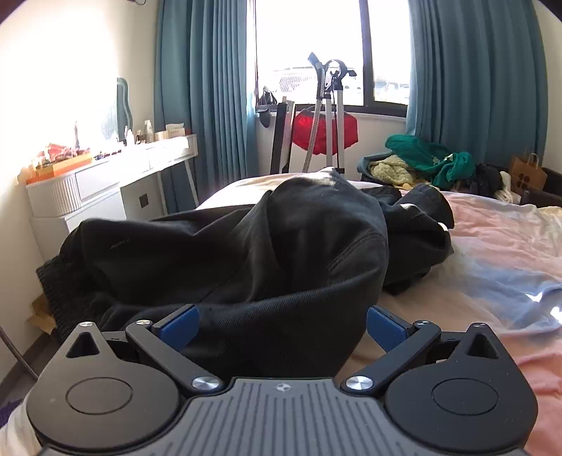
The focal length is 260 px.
Question: How much distance separates the camera from the point at (467,255)?
Answer: 0.42 metres.

Question: Is the point at (354,37) nearer the camera than the point at (329,440) is? Write 1 for yes and 0 for no.
Answer: 0

Question: Using depth, how far is the point at (204,175) from the point at (326,42)?
Answer: 1.43 metres.

Question: the point at (121,202) vs the point at (326,42), which is further away
Answer: The point at (326,42).

Question: How far do you reckon the point at (121,202) is from the point at (467,255)?
Answer: 1.35 metres.

Question: Pick the farther one: the point at (204,175) or the point at (113,134).
Answer: The point at (204,175).

